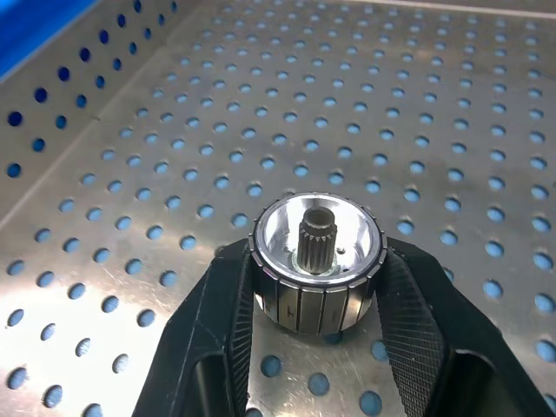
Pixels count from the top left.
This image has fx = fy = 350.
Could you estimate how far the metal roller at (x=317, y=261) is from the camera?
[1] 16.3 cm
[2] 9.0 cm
[2]
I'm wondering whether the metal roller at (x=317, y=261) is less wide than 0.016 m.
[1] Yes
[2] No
[2]
